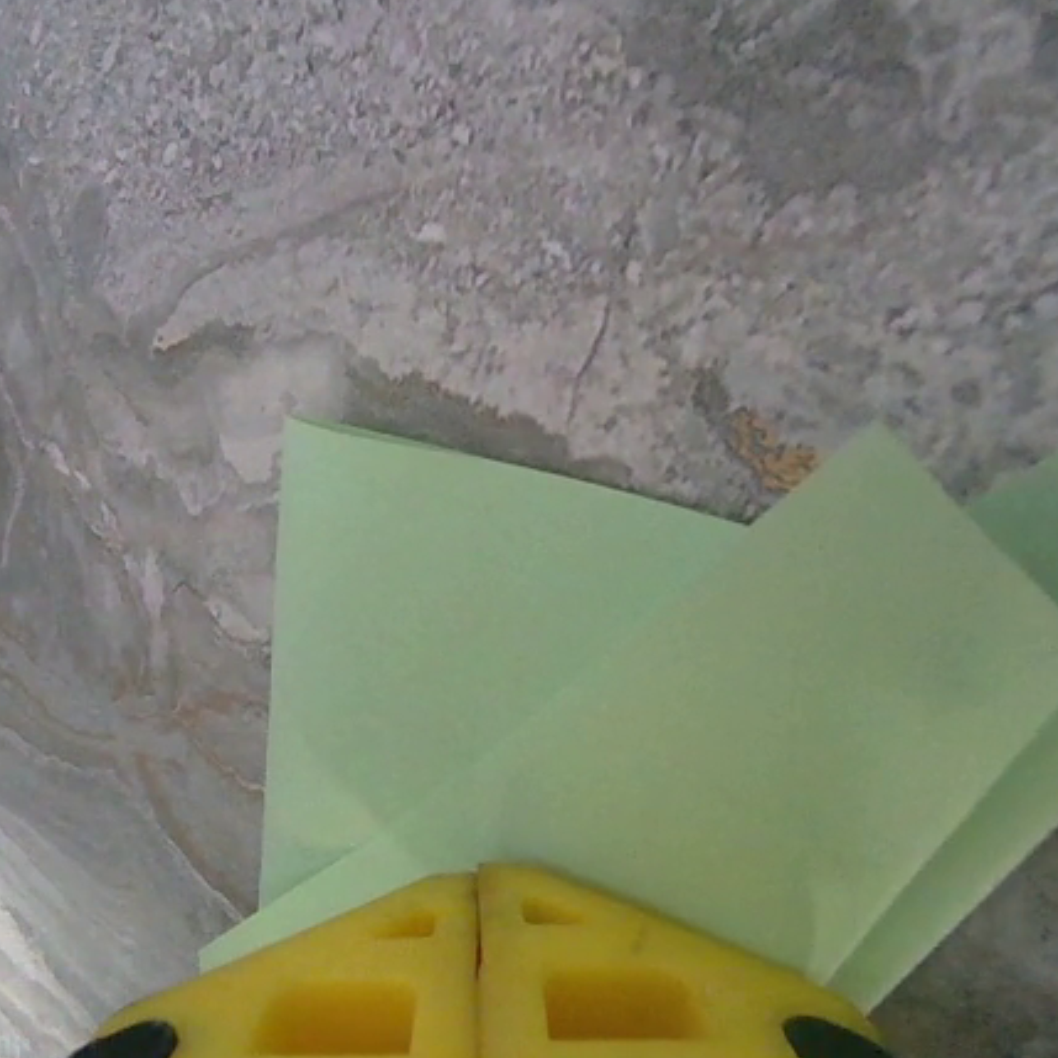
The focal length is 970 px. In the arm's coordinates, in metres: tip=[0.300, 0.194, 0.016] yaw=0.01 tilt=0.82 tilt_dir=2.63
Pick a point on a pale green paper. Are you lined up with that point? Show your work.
Pale green paper: at (755, 768)
Where the gripper would land, going straight down: (504, 907)
Gap right in the picture ≈ 0.027 m
Gap up in the picture ≈ 0.021 m
Picture right, in the arm's axes = (cos(yaw), sin(yaw)) = (cos(0.01), sin(0.01)) = (1.000, 0.010)
Picture up, in the arm's axes = (-sin(yaw), cos(yaw)) = (-0.010, 1.000)
Move = gap right × picture right + gap up × picture up = 0.027 × (1.000, 0.010) + 0.021 × (-0.010, 1.000) = (0.027, 0.021) m
Target = tip + move = (0.300, 0.194) + (0.027, 0.021) = (0.327, 0.215) m
Distance to move = √(0.027² + 0.021²) = 0.034 m
Lined up (within 0.02 m)? 0.034 ≥ 0.02, so no
